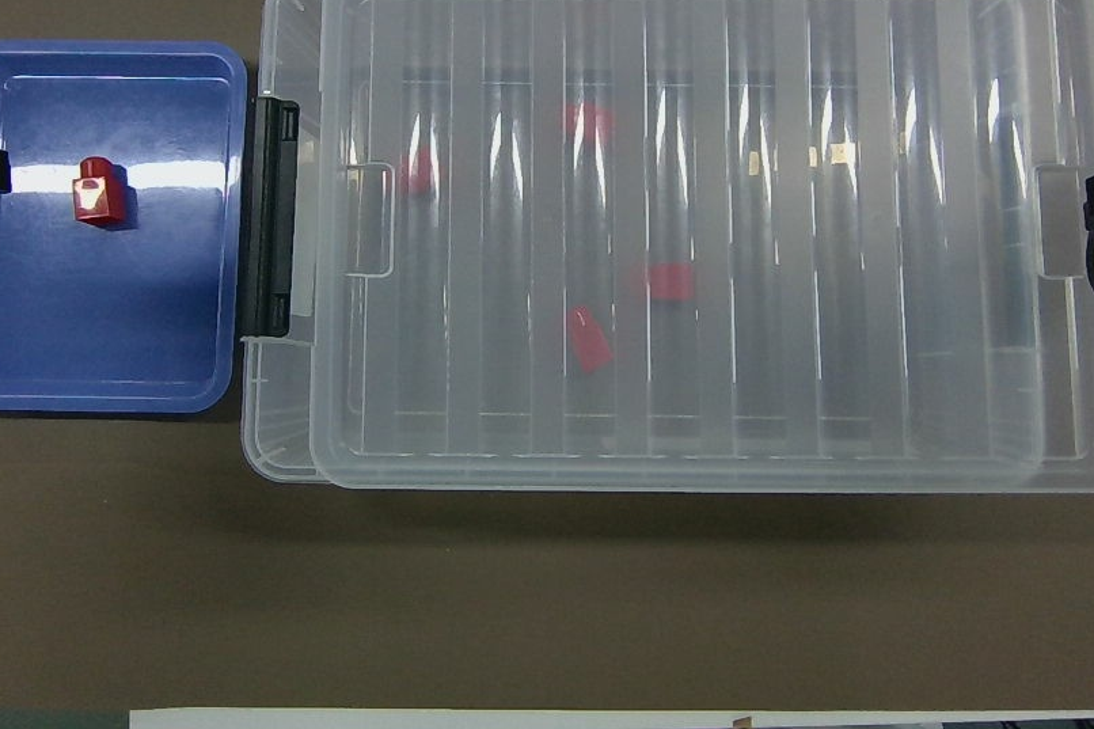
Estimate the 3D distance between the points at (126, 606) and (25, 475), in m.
0.15
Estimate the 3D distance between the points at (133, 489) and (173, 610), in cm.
11.1
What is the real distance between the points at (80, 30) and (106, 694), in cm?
60.0
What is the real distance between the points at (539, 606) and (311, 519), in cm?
21.7
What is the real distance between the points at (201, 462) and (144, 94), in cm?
34.5
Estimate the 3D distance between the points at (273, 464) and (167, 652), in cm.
27.6
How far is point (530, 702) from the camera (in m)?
0.81
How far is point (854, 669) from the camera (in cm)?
81.3
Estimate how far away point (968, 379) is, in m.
0.67
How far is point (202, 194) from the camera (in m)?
0.85
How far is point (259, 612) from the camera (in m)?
0.82
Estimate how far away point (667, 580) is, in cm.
82.2
